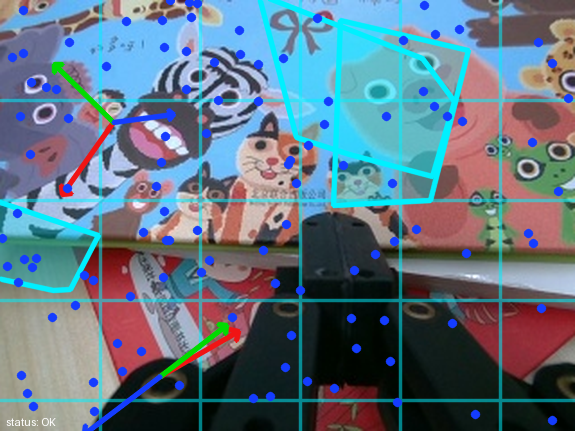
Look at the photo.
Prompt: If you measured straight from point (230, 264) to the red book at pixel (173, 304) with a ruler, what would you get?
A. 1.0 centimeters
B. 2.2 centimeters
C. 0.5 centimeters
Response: B

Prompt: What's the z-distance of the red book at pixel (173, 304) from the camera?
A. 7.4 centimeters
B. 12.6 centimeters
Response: B

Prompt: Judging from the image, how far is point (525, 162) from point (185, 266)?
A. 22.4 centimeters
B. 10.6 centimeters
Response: B

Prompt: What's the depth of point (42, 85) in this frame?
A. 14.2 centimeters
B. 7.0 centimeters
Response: A

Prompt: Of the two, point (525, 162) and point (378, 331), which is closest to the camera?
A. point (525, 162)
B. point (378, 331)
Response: B

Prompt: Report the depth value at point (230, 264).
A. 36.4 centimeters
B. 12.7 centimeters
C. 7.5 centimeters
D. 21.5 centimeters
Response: B

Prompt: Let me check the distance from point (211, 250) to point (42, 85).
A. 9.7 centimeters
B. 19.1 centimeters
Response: A

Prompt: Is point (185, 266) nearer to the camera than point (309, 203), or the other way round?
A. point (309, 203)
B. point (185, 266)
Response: A

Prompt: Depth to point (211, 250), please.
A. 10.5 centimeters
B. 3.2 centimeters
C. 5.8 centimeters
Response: A

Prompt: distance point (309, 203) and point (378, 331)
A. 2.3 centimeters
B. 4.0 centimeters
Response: B

